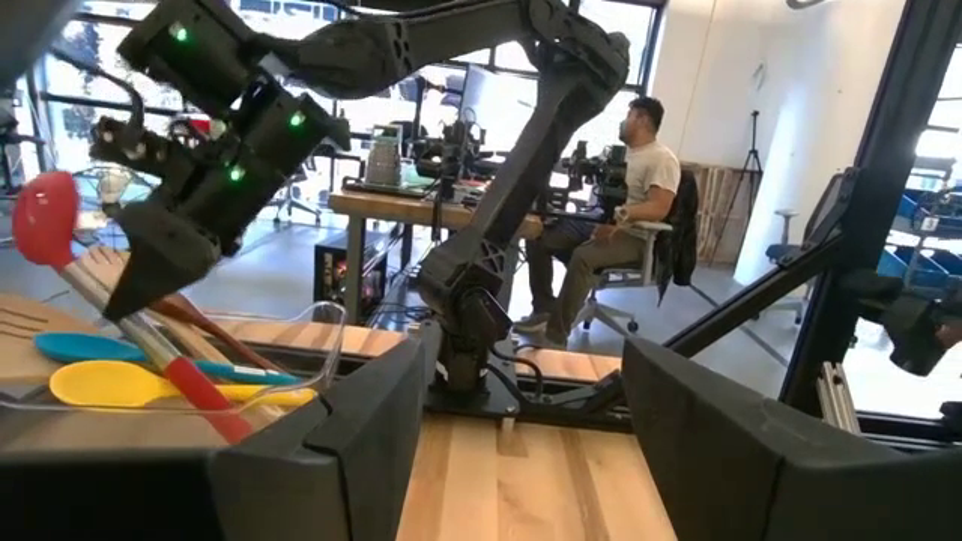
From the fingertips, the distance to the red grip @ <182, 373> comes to 34cm.
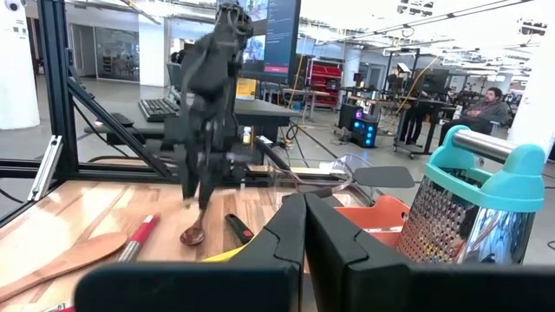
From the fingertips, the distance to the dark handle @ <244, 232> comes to 41cm.
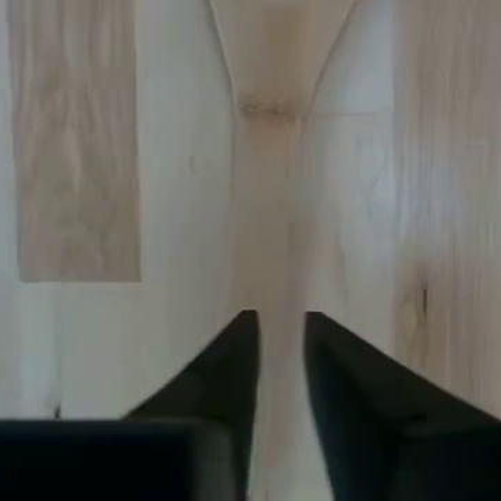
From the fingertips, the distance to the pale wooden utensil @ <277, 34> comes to 10cm.
